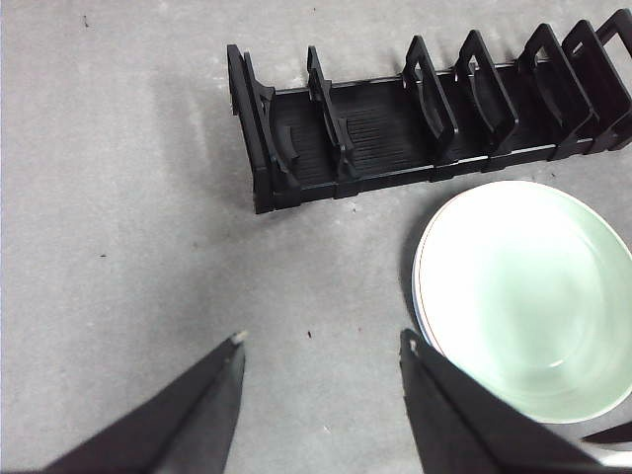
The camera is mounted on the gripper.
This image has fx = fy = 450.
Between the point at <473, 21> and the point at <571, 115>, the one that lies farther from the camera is the point at <473, 21>.
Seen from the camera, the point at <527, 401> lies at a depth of 360mm.
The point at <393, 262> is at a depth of 409mm.
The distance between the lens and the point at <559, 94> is 435mm.
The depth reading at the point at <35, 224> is 376mm.
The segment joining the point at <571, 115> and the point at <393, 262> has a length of 220mm.
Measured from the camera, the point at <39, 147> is 400mm away.
